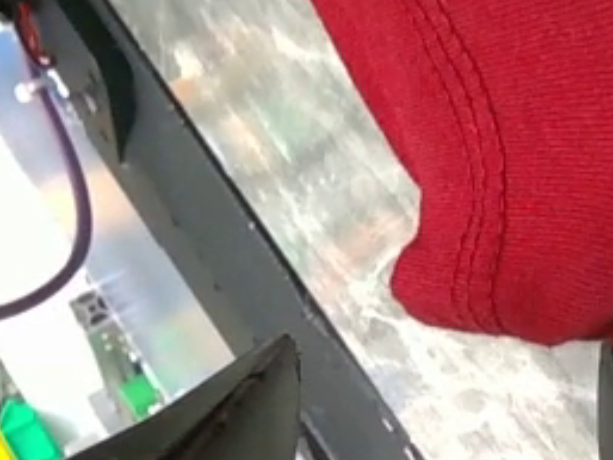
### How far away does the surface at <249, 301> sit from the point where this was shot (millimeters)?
334

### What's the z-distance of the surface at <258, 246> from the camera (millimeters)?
298

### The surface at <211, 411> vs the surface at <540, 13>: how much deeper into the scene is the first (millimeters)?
21

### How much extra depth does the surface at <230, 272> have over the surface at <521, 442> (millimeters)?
144

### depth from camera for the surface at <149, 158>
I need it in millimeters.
367

